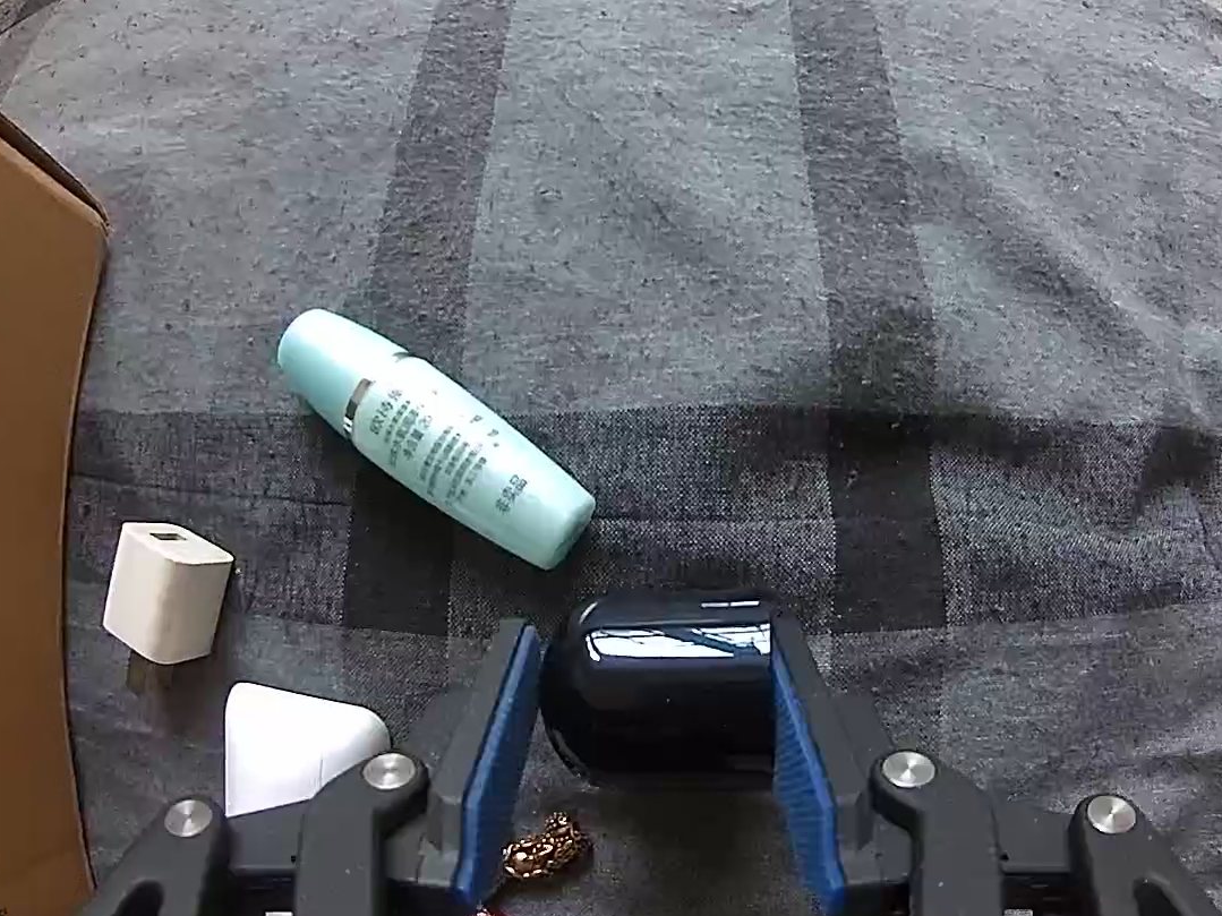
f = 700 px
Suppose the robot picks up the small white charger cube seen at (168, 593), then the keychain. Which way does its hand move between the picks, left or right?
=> Right
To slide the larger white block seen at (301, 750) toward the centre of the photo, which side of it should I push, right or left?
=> Left
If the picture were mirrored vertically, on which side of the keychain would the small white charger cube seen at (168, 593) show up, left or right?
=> Left
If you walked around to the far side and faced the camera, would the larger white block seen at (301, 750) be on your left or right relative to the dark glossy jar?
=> Right
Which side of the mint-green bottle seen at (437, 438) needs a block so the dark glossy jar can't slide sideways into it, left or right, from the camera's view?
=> Right
